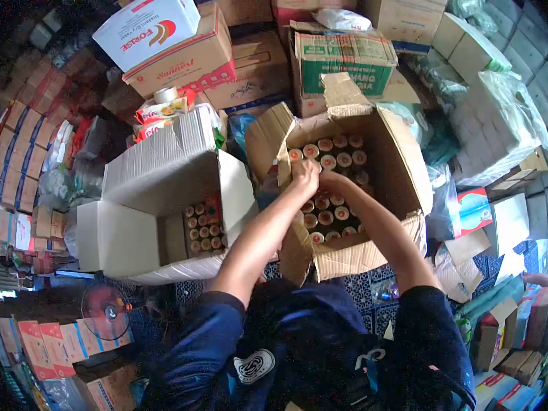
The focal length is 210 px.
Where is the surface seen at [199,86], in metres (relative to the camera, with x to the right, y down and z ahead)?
(-0.320, -0.505, 0.751)

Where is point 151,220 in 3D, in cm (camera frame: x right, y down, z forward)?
(-56.8, 6.7, 85.8)

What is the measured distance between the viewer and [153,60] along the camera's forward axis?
21.54 inches

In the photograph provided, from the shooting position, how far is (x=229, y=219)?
466 millimetres

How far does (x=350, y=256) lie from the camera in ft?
1.428

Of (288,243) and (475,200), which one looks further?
(475,200)

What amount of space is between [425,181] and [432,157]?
643 millimetres

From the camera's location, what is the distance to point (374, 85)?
684mm

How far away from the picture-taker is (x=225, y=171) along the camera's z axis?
1.669 ft

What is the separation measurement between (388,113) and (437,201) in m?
0.981

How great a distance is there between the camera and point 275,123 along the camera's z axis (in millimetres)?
515

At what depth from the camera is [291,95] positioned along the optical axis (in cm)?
92.8

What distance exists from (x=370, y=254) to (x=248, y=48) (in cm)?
102.3

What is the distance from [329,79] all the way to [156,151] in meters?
0.550

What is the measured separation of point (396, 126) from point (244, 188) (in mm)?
457

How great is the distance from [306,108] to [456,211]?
44.89 inches

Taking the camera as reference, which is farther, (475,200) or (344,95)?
(475,200)

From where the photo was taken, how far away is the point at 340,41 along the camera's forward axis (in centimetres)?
59.0

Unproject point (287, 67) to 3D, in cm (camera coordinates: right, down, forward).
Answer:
(6.1, -65.5, 84.3)

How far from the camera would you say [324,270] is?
45.7 cm
